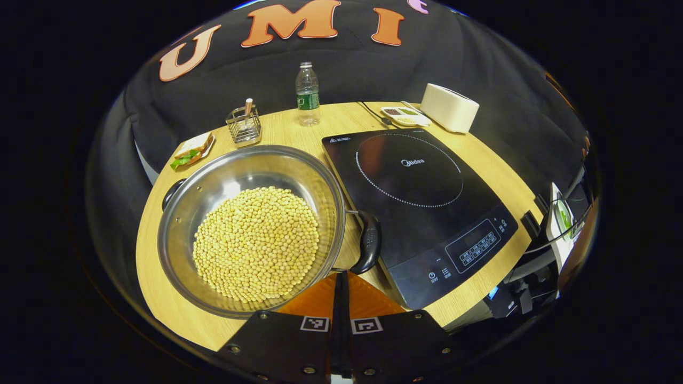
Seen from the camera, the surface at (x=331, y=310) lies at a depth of 0.07 meters.
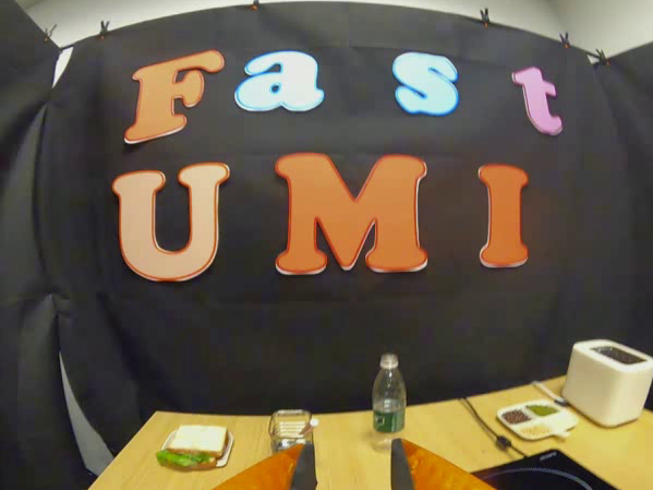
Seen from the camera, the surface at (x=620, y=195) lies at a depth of 0.64 meters.
